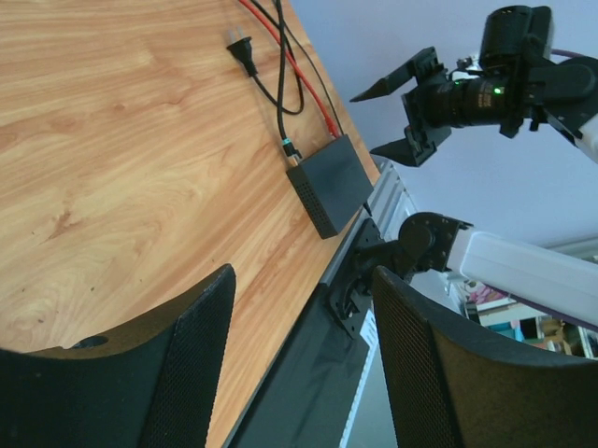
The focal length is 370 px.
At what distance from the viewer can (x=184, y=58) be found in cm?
37.0

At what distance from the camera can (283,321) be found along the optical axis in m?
0.376

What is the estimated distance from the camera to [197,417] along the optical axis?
0.321 feet

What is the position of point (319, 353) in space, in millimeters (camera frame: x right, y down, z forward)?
(15, 139, 400)

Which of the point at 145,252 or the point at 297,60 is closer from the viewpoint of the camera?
the point at 145,252

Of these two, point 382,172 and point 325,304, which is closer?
point 325,304

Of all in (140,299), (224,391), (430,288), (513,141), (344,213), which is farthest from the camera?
(430,288)

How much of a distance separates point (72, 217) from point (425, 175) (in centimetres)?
63.5

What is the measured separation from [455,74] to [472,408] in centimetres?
53.2

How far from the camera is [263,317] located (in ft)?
1.169

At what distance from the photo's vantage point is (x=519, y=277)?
1.227ft

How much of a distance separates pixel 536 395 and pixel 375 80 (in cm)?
68.2

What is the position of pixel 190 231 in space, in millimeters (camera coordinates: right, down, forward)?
(-100, 5, 317)

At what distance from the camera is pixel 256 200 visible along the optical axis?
0.395 m

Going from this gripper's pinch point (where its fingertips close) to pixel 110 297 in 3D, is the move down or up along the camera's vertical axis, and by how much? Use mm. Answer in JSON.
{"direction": "down", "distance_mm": 29}

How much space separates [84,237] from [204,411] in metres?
0.194

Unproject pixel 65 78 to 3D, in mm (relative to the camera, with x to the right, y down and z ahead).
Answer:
(-179, -110, 268)

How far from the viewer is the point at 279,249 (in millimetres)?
402

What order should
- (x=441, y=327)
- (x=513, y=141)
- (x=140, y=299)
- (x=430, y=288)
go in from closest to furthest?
(x=441, y=327)
(x=140, y=299)
(x=513, y=141)
(x=430, y=288)

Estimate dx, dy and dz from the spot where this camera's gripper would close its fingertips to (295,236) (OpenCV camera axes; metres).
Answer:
(-0.010, -0.009, 0.283)

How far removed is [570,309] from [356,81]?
1.649ft

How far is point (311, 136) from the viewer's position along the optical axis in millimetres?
523

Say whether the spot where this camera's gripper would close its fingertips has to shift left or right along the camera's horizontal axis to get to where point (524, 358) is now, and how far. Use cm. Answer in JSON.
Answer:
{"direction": "right", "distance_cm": 3.7}

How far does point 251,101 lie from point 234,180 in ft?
0.395

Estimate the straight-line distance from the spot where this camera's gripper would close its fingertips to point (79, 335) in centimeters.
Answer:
17.1

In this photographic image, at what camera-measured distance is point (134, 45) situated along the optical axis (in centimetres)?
32.4

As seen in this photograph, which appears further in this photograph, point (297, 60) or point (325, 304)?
point (297, 60)
